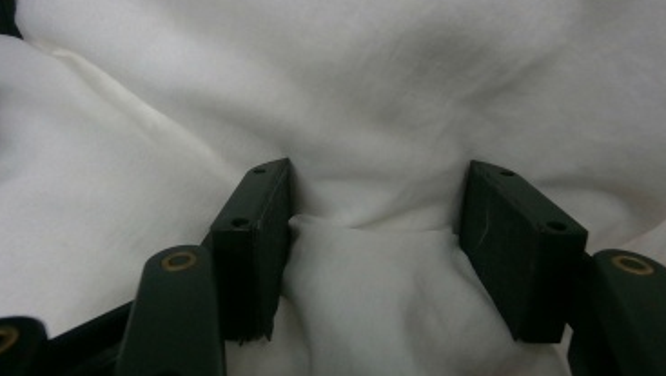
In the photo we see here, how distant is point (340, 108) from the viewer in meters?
0.086

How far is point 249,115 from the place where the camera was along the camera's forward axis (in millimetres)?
90

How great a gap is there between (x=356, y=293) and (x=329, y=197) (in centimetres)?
2.4

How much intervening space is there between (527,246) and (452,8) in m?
0.048

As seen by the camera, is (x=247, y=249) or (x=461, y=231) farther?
(x=461, y=231)

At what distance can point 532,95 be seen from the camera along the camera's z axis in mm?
85

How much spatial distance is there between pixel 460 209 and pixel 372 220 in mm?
21

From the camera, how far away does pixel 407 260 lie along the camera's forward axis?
0.085 metres

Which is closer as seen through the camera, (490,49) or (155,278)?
(155,278)

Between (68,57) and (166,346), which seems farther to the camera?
(68,57)

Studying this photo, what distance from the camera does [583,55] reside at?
8.2 centimetres

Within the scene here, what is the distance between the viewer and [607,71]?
8.3cm

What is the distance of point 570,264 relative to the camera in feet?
0.207

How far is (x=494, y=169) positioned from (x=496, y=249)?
0.71 inches

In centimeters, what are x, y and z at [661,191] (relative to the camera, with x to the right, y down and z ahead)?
(7.3, 0.1, 8.6)

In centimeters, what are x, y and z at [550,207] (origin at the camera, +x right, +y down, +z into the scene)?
(3.9, 0.4, 6.9)

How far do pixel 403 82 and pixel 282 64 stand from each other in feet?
0.088

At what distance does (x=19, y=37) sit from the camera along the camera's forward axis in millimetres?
100

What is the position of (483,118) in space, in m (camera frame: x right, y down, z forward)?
(0.033, -0.015, 0.086)

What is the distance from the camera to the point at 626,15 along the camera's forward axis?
79mm
